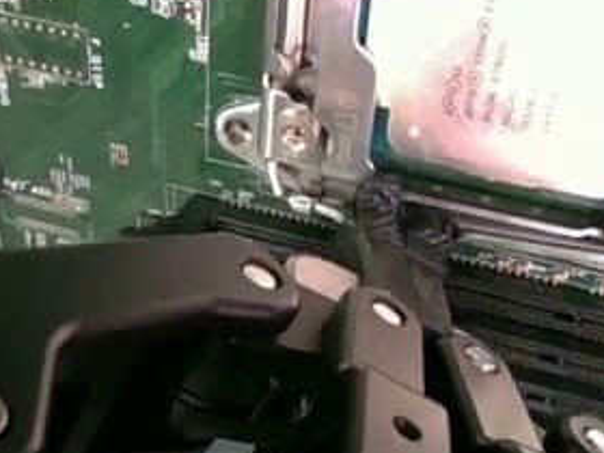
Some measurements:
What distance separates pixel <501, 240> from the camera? 15.0cm
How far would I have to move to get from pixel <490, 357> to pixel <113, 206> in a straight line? 8.8cm
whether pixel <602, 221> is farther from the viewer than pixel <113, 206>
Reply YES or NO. NO
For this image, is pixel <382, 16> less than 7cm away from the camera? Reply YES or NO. NO
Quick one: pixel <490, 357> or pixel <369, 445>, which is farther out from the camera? pixel <490, 357>
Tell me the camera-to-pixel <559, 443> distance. 11.6cm
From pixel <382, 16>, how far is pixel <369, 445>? 7.2cm
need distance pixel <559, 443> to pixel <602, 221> 4.1cm
